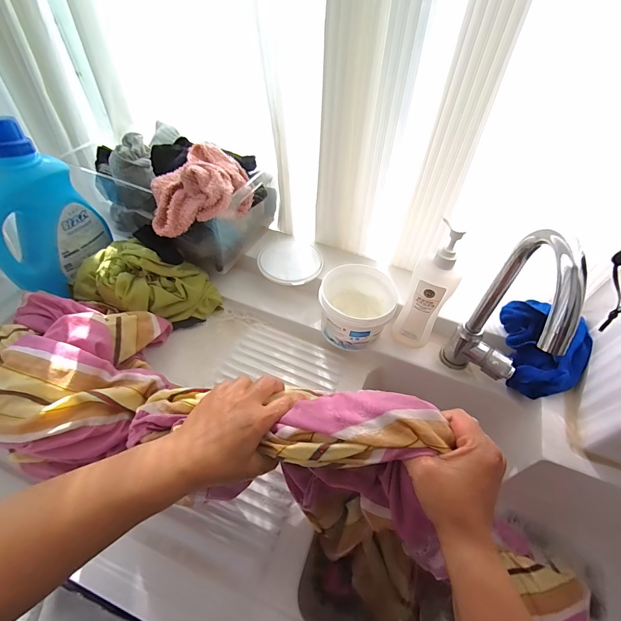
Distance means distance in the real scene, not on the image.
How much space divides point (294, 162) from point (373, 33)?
9.01 inches

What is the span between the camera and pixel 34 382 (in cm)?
42.8

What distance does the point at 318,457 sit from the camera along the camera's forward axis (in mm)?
311

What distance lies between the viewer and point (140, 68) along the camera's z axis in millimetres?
699

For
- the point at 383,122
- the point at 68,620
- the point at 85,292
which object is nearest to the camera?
the point at 383,122

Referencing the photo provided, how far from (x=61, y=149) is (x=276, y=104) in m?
0.47

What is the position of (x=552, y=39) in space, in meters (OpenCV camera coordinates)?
(0.302, -0.335, 0.432)

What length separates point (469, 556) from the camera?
256 millimetres

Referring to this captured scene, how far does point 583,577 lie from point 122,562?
0.67m

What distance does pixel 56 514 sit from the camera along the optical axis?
25.6 cm

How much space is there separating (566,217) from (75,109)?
0.90m

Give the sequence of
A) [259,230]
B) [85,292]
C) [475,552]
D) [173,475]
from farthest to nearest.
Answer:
[259,230], [85,292], [173,475], [475,552]

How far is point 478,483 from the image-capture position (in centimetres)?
26.6

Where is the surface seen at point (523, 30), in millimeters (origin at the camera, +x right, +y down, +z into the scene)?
(269, -350, 438)

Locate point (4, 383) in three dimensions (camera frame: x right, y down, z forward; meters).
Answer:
(-0.366, 0.089, 0.420)

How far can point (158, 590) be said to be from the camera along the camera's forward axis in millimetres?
377

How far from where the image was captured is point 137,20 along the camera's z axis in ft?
2.15

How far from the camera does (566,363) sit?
0.52 metres

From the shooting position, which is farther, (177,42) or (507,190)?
(177,42)

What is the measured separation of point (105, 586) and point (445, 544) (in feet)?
1.23

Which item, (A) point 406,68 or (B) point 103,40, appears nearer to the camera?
(A) point 406,68

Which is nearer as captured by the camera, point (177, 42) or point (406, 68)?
point (406, 68)

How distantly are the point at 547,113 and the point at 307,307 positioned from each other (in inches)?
19.32
